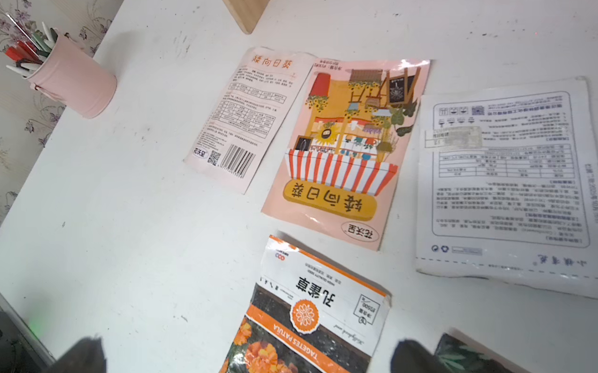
<question>How far does the surface at (106, 244) lie from the point of view of this shot?</question>
<answer>The camera is 38.6 cm from the surface at (106, 244).</answer>
<question>camera to the surface at (317, 160) distance pls</question>
<answer>About 32.2 cm.</answer>
<question>Nearer to camera: the surface at (93, 360), or the surface at (364, 155)?</question>
<answer>The closer one is the surface at (93, 360).</answer>
<question>What's the z-distance of the surface at (597, 320) from the camera?</question>
<answer>It's roughly 22.1 cm from the lens.</answer>
<question>Can you tell how much farther the camera is from the surface at (99, 198) than from the surface at (386, 44)?</question>
<answer>Approximately 8.0 cm.</answer>
